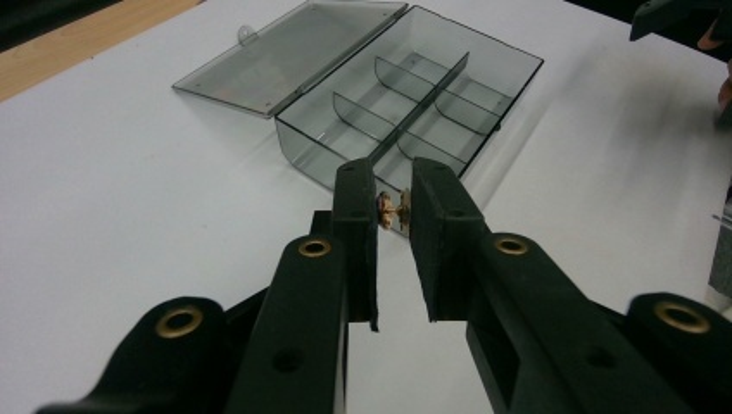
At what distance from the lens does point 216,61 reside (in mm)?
344

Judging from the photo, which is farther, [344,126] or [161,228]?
[344,126]

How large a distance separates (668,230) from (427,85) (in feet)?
0.69

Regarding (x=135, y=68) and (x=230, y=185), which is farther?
(x=135, y=68)

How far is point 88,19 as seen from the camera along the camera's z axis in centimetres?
38.9

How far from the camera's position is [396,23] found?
321mm

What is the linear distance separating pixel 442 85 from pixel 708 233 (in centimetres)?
22.6

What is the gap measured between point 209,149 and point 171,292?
115mm

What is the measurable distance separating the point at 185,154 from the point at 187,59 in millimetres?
117

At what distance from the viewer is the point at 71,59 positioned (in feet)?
1.16

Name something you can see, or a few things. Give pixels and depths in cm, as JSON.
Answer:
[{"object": "box", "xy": [415, 88], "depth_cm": 31.6}]

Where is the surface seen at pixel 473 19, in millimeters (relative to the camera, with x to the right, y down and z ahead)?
(118, -205, 408)

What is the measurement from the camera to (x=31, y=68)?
342 millimetres

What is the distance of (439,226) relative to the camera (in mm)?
82

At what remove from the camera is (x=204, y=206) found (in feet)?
0.86

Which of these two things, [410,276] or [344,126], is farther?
[344,126]

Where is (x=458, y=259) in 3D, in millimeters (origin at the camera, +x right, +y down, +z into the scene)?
(21, 12, 84)

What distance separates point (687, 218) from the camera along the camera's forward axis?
0.28m
